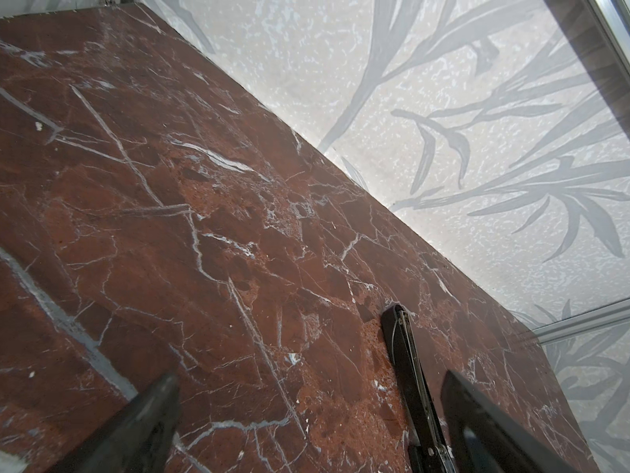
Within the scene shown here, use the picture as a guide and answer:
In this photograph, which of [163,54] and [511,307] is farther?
[511,307]

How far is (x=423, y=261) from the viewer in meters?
0.53

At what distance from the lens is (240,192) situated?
0.31 m

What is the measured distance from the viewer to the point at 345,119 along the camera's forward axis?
0.50 meters

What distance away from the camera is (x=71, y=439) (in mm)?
140

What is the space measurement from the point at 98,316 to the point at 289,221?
21.4 cm

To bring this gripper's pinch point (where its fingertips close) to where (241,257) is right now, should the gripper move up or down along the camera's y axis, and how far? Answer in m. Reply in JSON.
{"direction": "up", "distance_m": 0.031}

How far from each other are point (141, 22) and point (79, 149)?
0.847 feet

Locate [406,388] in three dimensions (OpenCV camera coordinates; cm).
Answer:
(10.3, 16.1, 30.3)

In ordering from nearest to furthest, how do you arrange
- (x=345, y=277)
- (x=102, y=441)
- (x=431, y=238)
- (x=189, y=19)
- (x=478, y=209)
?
(x=102, y=441) < (x=345, y=277) < (x=189, y=19) < (x=478, y=209) < (x=431, y=238)

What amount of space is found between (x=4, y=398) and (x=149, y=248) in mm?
109

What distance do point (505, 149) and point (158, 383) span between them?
610 millimetres

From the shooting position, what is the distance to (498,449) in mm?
67

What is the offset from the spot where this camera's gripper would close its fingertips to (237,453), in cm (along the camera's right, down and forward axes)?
(-5.1, 8.9, 8.9)

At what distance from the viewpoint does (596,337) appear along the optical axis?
705 millimetres

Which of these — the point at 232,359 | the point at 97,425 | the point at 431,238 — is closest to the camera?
the point at 97,425

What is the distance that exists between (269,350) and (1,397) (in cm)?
15.9

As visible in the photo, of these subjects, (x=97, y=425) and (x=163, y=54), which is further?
(x=163, y=54)

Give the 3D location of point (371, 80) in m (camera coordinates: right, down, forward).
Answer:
(0.096, -0.249, 0.454)

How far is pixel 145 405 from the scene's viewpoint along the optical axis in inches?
3.02

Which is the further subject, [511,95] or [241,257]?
[511,95]

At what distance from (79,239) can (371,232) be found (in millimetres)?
386

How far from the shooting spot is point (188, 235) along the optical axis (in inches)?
9.59

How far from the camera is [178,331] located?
19.8cm

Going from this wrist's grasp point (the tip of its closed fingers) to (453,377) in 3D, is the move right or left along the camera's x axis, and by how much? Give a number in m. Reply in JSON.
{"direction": "right", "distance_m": 0.049}

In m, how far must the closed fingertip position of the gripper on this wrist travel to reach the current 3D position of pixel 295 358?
0.16

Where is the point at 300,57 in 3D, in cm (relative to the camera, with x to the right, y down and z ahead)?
(-2.5, -28.1, 44.4)
